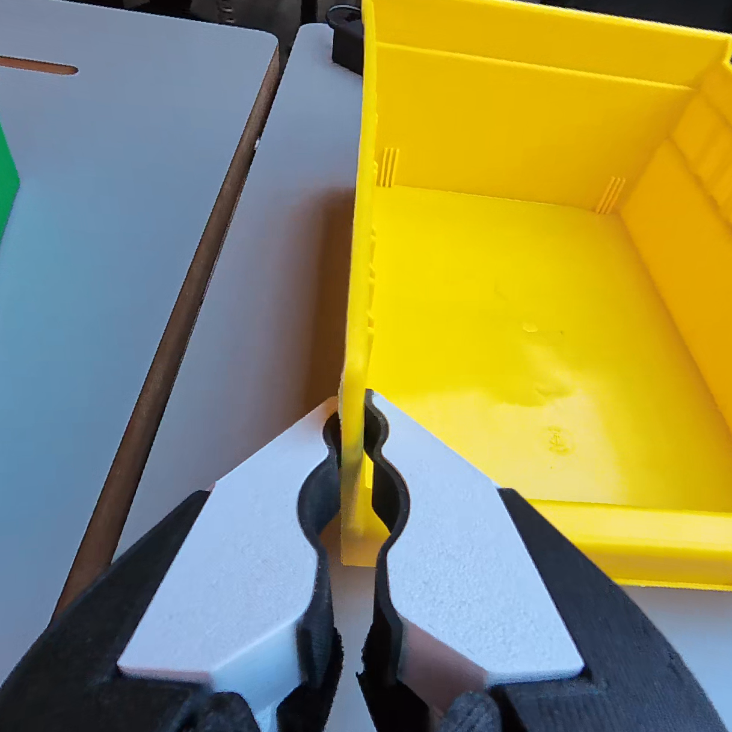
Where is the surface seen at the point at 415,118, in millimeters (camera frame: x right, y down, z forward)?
(31, -150, 335)

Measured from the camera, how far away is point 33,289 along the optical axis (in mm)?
268

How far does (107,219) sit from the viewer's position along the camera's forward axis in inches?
12.62

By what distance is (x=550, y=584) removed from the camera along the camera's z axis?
7.2 centimetres

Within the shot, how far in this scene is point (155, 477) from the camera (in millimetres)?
189

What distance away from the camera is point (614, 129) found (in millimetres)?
337

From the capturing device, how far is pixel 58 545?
0.172 m

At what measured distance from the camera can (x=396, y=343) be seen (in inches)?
10.20

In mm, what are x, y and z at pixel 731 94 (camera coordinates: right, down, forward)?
(200, -145, 297)

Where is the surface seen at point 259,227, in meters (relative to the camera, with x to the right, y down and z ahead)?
(-0.066, -0.082, 0.316)

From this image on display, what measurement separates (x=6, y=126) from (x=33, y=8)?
25.0 cm

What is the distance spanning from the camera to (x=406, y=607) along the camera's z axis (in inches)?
2.66

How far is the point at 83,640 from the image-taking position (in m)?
0.062
